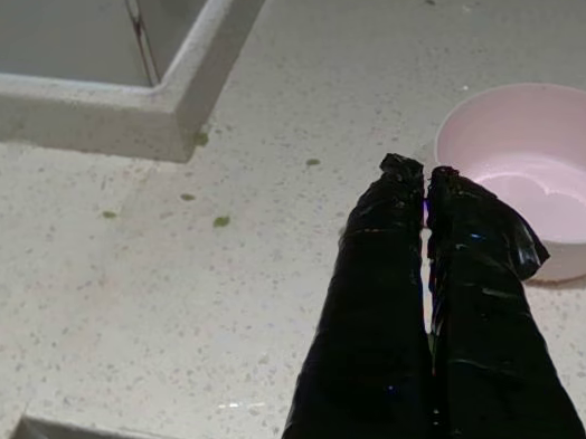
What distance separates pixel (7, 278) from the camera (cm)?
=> 40.9
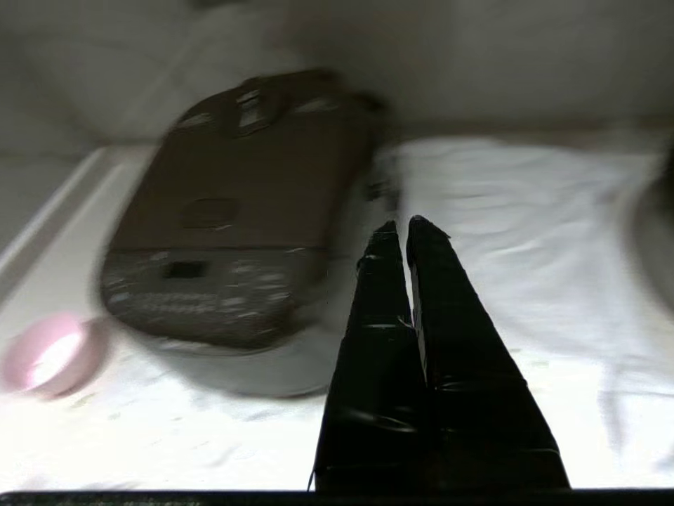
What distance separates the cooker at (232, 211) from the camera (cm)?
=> 42.7
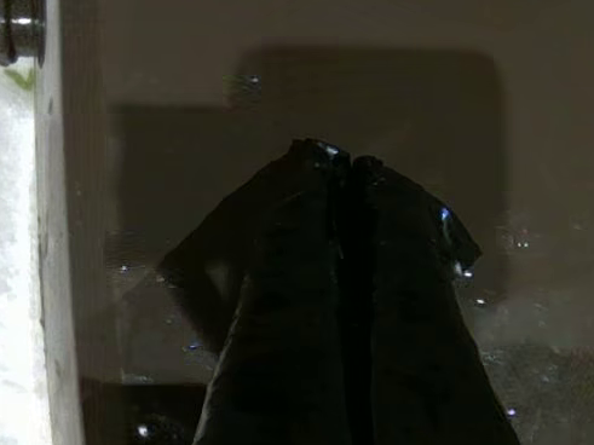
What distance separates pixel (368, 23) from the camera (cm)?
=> 19.0
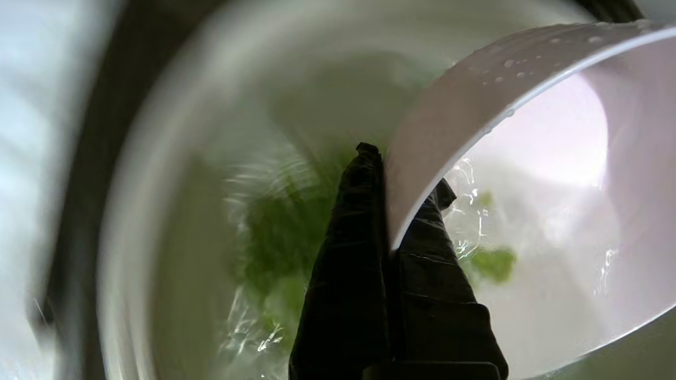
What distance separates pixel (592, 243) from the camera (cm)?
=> 16.3
